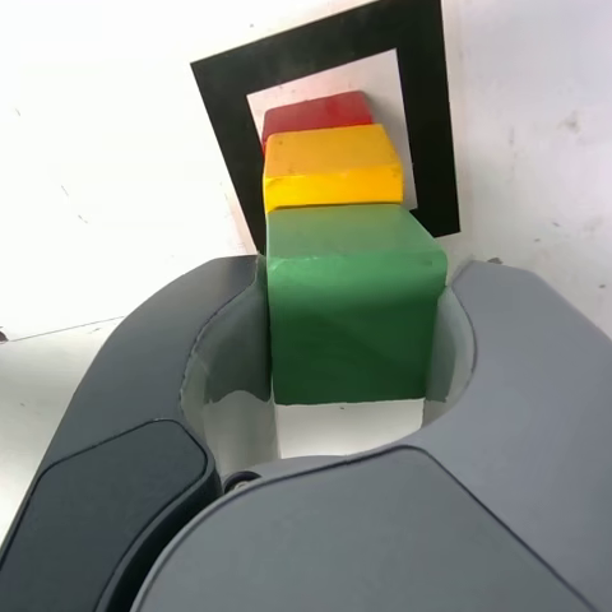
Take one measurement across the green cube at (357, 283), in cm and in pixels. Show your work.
Real span ≈ 5.0 cm
Endpoints: (354, 205), (363, 400)
Span in pixels = √((363 - 354)² + (400 - 205)²) = 195 px
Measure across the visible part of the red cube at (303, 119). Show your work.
Real span ≈ 4.3 cm
Endpoints: (263, 128), (369, 105)
Span in pixels = √((369 - 263)² + (128 - 105)²) = 108 px
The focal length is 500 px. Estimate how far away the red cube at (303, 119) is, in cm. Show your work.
Distance from the camera = focal length × real span / span in pixels = 500 × 4.3 / 108 = 19.9 cm
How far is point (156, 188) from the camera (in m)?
0.231
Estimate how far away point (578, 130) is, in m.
0.207
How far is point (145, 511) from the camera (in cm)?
6.3
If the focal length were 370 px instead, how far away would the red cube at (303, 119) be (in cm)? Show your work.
Distance from the camera = focal length × real span / span in pixels = 370 × 4.3 / 108 = 14.7 cm
